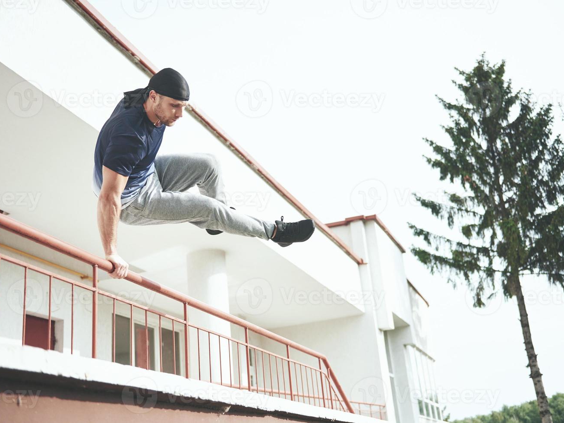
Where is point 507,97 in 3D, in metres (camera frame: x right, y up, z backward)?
(7.11, 3.59, -18.46)

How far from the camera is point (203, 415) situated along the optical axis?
15.9 ft

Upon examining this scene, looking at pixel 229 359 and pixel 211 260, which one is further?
pixel 211 260

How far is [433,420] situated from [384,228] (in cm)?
614

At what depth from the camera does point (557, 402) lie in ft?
158

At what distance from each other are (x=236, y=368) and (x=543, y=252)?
9.33 metres

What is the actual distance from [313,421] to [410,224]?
11.6 metres

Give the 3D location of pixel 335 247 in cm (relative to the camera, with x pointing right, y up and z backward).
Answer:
(123, -83, -1339)

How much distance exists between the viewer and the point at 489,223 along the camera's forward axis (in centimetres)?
1698

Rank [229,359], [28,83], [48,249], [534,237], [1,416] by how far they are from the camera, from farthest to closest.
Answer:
[534,237] → [48,249] → [229,359] → [28,83] → [1,416]

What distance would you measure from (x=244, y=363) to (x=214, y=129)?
743 cm

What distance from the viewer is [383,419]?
13962 millimetres

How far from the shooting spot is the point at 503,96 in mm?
18511

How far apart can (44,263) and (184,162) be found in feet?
21.3

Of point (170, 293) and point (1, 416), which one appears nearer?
point (1, 416)

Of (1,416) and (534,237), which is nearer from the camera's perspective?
(1,416)

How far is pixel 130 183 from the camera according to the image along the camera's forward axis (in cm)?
364

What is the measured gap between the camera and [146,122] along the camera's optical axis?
3604 mm

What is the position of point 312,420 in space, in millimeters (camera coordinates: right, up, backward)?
(377, -2577, -7214)

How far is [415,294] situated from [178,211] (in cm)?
1580

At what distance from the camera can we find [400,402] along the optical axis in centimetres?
1604

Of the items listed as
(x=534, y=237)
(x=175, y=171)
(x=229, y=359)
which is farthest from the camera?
(x=534, y=237)

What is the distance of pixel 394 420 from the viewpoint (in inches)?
592
